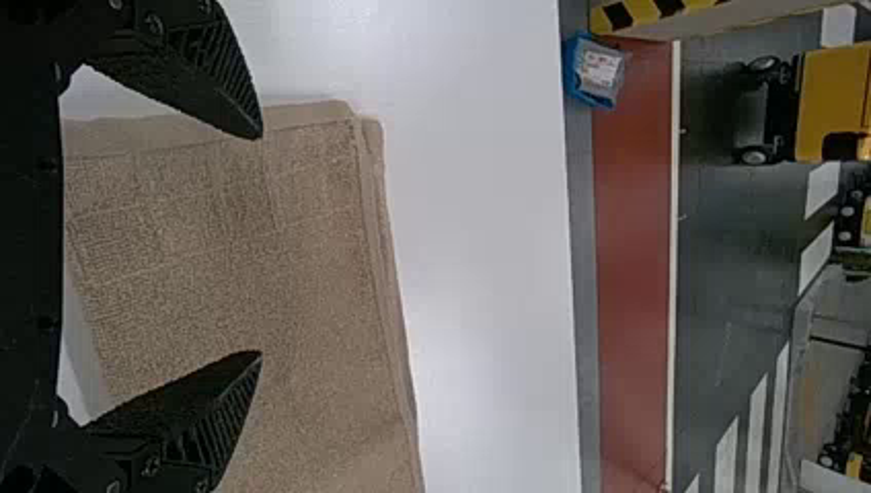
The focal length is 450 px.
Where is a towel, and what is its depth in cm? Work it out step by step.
Position in the image: (257, 247)
Edges: (79, 320), (397, 294)
Size in pixels = √((397 - 79)² + (320 - 294)²) = 319 px
Real size ≈ 17.5 cm
Distance = focal length × real size / size in pixels = 450 × 17.5 / 319 = 24.7 cm
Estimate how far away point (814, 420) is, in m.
6.556
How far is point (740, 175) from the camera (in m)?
3.524
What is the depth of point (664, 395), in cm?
292.9
